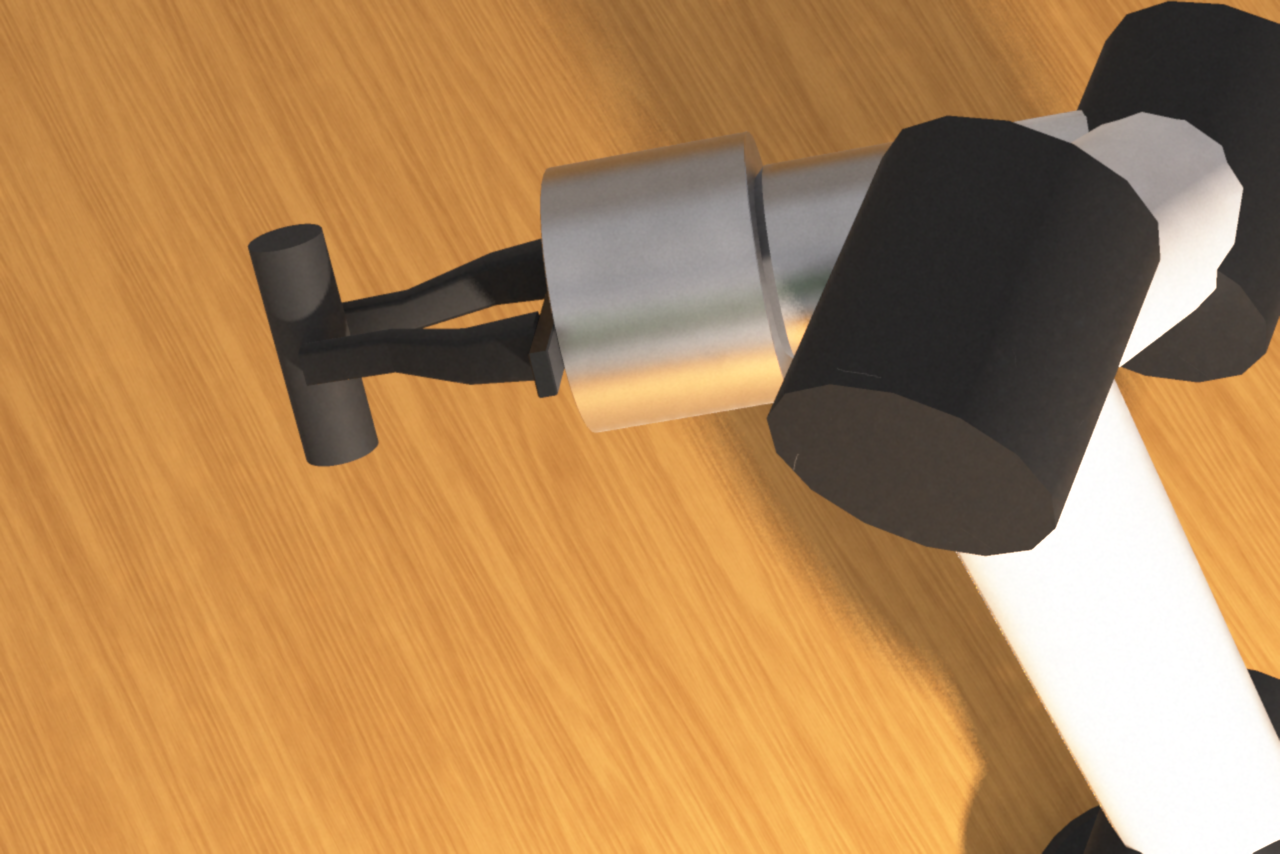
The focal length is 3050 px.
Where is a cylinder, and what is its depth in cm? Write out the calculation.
Position in the image: (309, 319)
Edge pixels: (282, 227), (344, 462)
Size in pixels = sqrt((344 - 282)^2 + (462 - 227)^2) = 243 px
Actual size ≈ 7.6 cm
Distance = focal length * actual size / size in pixels = 3050 * 7.6 / 243 = 95.4 cm
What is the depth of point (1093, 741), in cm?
89.6
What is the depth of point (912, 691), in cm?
116.3
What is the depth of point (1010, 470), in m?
0.744
